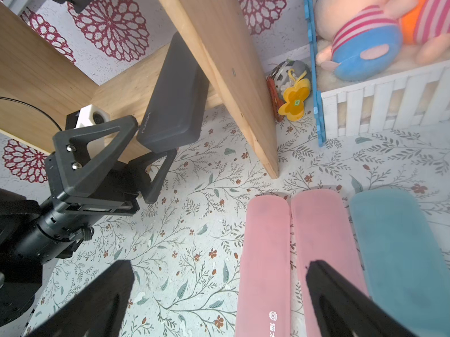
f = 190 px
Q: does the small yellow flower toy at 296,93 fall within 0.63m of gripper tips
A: Yes.
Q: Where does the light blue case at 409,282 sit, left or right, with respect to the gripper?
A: Right.
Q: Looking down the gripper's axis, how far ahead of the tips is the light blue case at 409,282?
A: 8.0cm.
